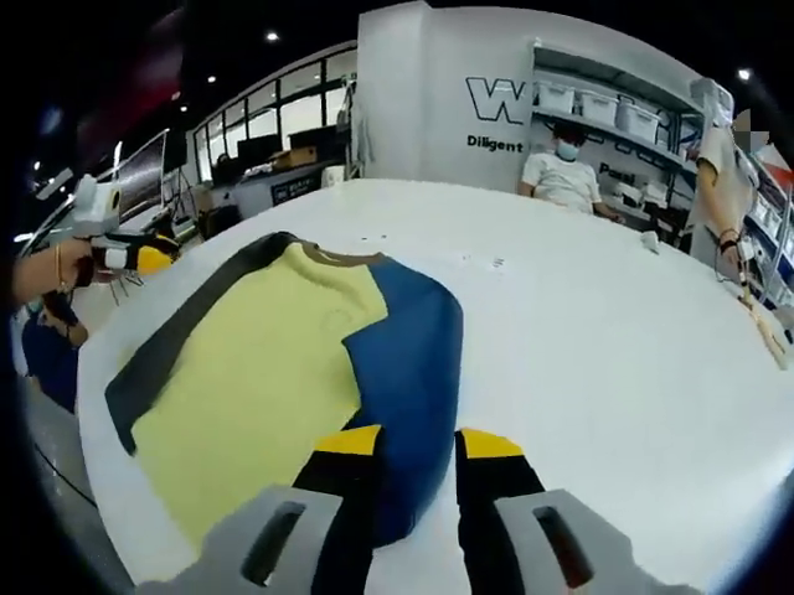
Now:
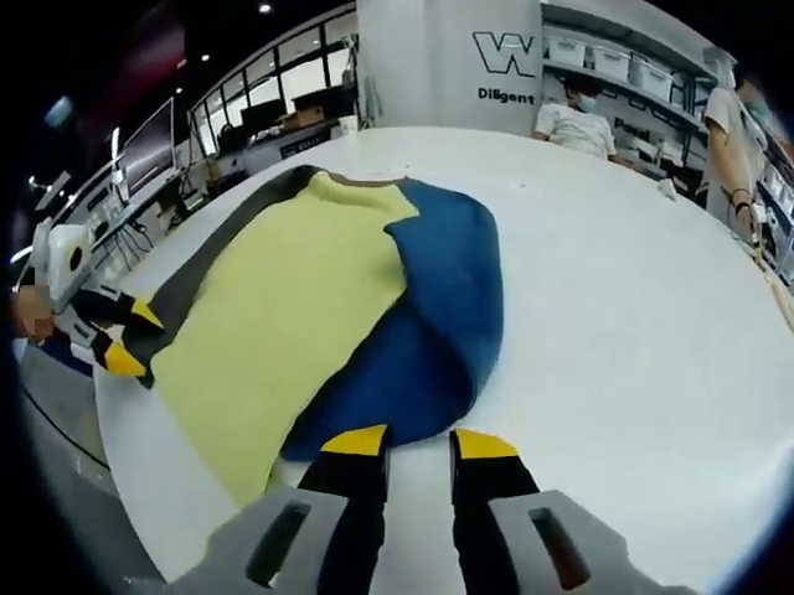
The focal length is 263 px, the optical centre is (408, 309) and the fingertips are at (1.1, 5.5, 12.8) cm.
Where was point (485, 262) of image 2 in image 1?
[443, 373]
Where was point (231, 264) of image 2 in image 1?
[206, 336]
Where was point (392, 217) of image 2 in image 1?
[358, 312]
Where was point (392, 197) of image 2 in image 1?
[362, 282]
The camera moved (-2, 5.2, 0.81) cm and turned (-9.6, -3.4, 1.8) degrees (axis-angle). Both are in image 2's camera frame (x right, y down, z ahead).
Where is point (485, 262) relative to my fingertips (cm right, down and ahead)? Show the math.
Match in image 1: (443, 373)
Lens distortion: small
Without the rotation = (443, 373) rotated by (9.6, 3.4, -1.8) degrees = (459, 327)
Parallax in y = 327 - 262 = 65 px
Pixels from centre = 327 - 309 = 18 px
Depth = (focal length × move down - pixels from centre × move ahead) / parallax = (263 × 5.2 - 18 × 0.81) / 65 = (1367.6 - 14.58) / 65 = 1353.02 / 65 = 20.8 cm
Right of the camera ≈ 6.4 cm
Down from the camera ≈ -3.9 cm
From the fingertips = (right, down, depth) - fingertips = (6.4, -3.9, 20.8) - (1.1, 5.5, 12.8) = (5.3, -9.4, 8.0) cm
Would the fingertips close on that exact spot? no
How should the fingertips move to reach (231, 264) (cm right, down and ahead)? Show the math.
Match in image 1: (206, 336)
Lens distortion: too large to triangulate
Estimated depth ≈ 24.6 cm
Right of the camera ≈ -20.2 cm
Down from the camera ≈ -5.1 cm
From the fingertips = (right, down, depth) - fingertips = (-20.2, -5.1, 24.6) - (1.1, 5.5, 12.8) = (-21.3, -10.6, 11.8) cm
Would the fingertips close on that exact spot? no
